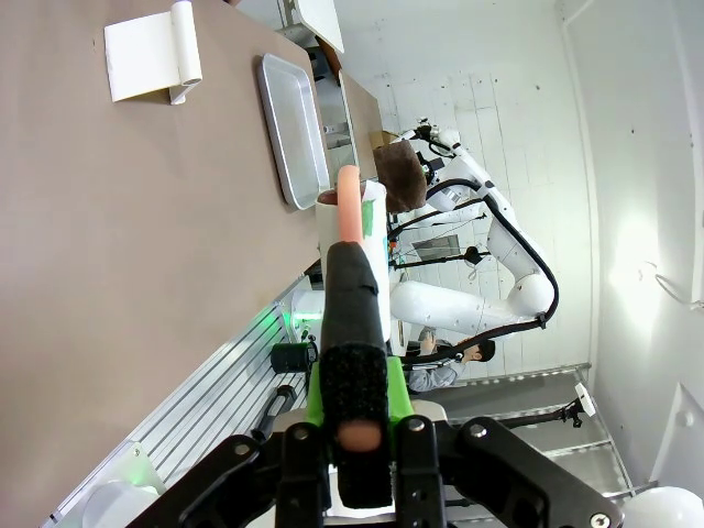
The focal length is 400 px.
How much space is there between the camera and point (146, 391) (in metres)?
0.391

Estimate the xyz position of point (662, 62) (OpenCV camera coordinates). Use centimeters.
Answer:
(183.8, -134.8, 161.9)

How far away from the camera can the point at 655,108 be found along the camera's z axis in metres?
1.892

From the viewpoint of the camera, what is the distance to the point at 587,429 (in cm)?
314.8

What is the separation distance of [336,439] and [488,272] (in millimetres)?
4125

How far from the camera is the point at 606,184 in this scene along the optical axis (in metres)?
3.044

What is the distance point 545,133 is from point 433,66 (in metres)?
1.261

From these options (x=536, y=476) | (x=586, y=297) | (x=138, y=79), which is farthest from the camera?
(x=586, y=297)

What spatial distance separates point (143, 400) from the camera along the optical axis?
384mm

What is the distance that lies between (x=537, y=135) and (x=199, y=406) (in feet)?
12.497

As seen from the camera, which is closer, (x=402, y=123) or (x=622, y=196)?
(x=622, y=196)

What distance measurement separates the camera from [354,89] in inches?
85.58

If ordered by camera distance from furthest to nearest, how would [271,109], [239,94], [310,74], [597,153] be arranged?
[597,153], [310,74], [271,109], [239,94]

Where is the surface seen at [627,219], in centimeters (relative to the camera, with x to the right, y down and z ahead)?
(220.3, -53.4, 272.7)

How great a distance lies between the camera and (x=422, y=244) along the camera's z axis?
9.699 feet

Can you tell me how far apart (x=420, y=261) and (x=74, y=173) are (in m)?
2.694

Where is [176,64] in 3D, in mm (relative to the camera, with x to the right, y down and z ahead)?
(-213, -256, 380)

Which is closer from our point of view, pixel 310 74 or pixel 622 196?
pixel 310 74

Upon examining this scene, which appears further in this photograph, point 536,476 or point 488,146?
point 488,146

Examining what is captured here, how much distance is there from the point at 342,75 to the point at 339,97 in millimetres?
1726

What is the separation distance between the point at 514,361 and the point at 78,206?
465.2cm

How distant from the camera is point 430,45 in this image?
3313mm

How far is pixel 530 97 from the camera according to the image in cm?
330.6
